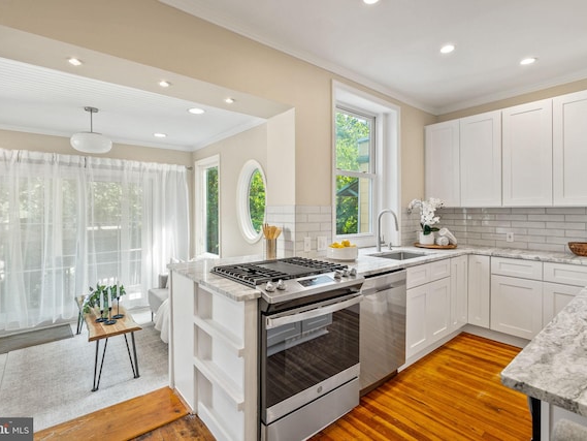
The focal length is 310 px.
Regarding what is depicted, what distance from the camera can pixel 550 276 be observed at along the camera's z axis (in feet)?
9.02

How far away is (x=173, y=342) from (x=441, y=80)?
3.42 metres

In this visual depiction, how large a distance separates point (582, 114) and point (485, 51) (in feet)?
3.55

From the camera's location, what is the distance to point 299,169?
2543 millimetres

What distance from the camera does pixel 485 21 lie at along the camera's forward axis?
215cm

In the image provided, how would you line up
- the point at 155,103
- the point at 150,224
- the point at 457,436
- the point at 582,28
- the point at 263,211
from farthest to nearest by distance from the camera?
the point at 150,224, the point at 263,211, the point at 155,103, the point at 582,28, the point at 457,436

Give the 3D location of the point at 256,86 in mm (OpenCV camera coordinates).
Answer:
(-275, -990, 2282)

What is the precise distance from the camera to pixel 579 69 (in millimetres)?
2875

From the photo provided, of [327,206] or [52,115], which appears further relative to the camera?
[52,115]

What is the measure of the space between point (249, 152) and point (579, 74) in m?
3.50

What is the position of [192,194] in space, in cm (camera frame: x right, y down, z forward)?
(-182, -46, 555)

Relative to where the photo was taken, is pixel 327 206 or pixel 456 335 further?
pixel 456 335

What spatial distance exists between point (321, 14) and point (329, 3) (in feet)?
0.38

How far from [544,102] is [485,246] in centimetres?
158

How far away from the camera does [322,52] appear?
2.54 metres

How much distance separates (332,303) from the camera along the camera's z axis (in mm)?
1848

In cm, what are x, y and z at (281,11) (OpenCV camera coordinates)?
(-8, -136, 202)

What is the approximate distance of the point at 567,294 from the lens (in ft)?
8.72

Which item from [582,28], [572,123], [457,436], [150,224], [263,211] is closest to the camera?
[457,436]

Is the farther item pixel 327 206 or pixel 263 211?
pixel 263 211

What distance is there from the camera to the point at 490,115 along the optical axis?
3.29 m

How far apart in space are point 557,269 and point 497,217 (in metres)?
0.95

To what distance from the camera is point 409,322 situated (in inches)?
99.6
